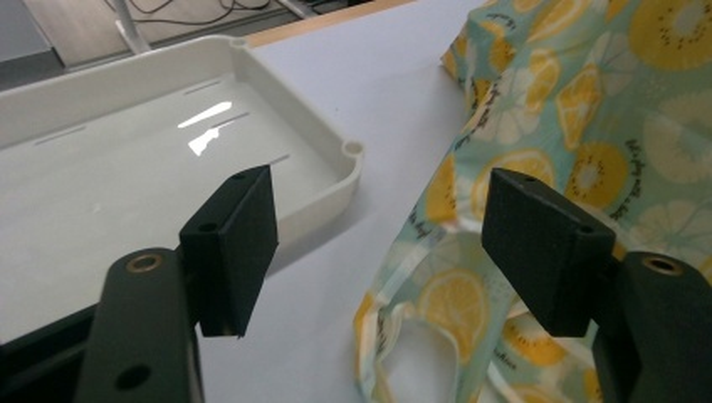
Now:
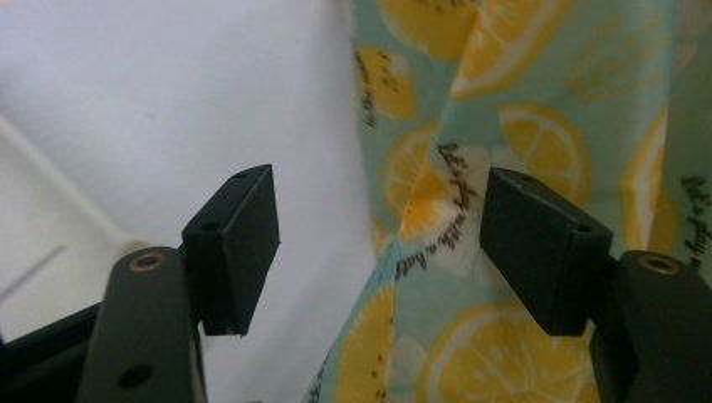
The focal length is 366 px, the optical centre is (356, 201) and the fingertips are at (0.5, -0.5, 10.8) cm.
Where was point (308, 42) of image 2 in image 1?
[430, 90]
